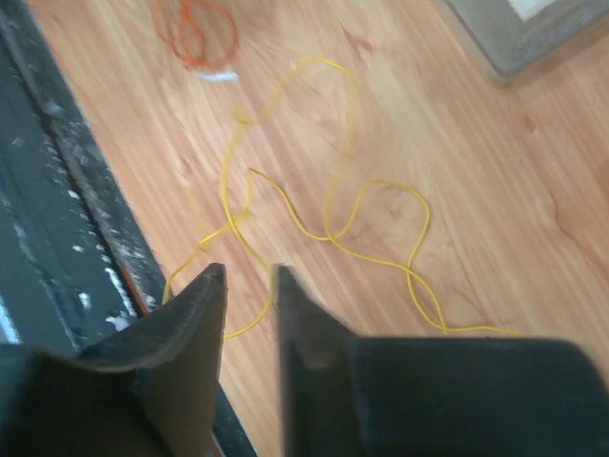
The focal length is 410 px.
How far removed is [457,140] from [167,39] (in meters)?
0.212

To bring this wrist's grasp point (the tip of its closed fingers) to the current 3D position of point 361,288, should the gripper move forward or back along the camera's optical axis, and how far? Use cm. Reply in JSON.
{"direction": "forward", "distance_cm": 12.8}

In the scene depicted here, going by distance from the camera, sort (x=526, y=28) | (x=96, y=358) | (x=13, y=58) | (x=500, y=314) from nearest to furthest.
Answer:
(x=96, y=358) → (x=526, y=28) → (x=500, y=314) → (x=13, y=58)

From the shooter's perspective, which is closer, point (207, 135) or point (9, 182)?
point (207, 135)

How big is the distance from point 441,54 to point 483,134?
0.180 ft

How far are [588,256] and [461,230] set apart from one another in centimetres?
6.8

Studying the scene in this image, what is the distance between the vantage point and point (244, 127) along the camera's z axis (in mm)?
283

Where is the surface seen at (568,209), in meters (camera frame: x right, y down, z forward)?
(0.150, -0.011, 0.249)

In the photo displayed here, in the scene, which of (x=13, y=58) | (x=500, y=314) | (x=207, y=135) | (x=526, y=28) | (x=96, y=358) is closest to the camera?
(x=96, y=358)

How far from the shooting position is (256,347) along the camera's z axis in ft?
0.966

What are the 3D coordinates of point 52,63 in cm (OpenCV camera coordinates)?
(-20.6, -13.6, 31.3)

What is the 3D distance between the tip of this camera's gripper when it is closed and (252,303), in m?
0.150

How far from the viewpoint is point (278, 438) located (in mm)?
297

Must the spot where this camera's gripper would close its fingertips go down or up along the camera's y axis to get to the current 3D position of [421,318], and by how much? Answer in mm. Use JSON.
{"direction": "down", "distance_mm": 40}

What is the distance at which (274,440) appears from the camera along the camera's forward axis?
0.298 meters

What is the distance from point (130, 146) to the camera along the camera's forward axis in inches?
11.88

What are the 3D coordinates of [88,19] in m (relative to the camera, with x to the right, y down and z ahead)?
(-0.169, -0.163, 0.300)

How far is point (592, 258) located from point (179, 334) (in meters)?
0.252

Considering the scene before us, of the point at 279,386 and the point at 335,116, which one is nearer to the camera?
the point at 335,116

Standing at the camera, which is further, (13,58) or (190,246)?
(13,58)

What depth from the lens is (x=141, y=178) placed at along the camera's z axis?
302mm

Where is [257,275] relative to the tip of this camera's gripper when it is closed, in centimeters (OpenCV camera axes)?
(-1.3, 1.6, 14.2)

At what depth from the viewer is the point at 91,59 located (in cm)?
30.2

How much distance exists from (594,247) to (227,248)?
0.735ft

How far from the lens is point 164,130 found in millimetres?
295

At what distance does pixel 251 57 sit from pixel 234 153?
0.218 ft

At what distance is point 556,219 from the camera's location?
0.250 meters
